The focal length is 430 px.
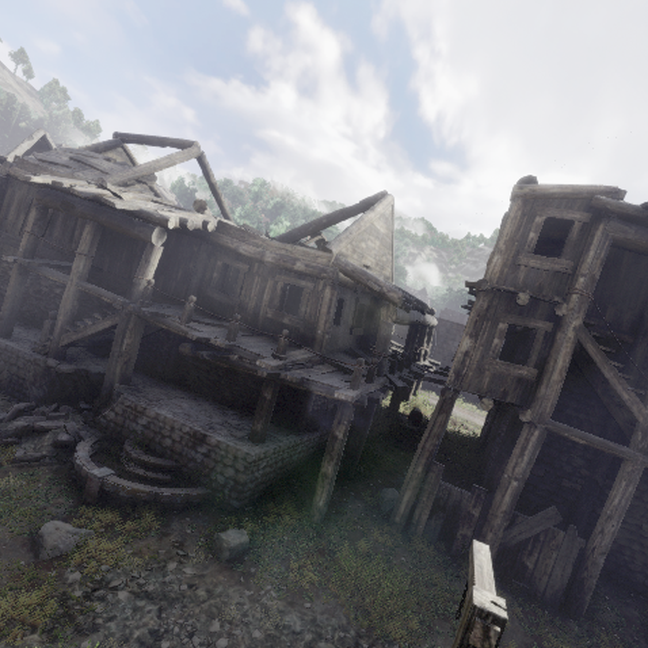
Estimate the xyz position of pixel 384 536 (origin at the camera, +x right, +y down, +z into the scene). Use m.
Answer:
(1.57, 5.47, 10.67)

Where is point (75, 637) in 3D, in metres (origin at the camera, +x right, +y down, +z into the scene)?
(-4.00, 5.11, 7.10)

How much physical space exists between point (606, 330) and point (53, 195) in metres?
17.0

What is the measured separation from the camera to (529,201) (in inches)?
430

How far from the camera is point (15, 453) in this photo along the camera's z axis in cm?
1113

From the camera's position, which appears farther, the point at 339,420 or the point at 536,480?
the point at 536,480

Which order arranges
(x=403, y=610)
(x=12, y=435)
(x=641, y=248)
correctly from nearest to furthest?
1. (x=403, y=610)
2. (x=641, y=248)
3. (x=12, y=435)

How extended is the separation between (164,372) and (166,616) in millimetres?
8723

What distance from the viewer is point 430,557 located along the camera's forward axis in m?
10.4

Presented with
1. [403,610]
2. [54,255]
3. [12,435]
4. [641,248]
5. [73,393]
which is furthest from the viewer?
[54,255]

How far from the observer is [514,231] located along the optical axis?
430 inches

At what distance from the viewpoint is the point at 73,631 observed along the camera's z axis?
721 centimetres

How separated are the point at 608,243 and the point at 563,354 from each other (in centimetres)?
287

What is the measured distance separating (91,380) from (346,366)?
8074 mm

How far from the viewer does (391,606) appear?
822 cm

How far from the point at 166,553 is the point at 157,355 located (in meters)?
7.76

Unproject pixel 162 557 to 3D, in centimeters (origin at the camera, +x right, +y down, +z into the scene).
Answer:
(-329, 483, 895)

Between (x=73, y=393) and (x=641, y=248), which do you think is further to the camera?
(x=73, y=393)

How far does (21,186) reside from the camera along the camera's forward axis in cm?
1839

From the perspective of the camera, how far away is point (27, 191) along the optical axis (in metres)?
18.2

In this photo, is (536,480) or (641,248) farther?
(536,480)

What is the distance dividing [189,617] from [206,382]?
7995mm

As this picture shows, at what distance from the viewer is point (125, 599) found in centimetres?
789
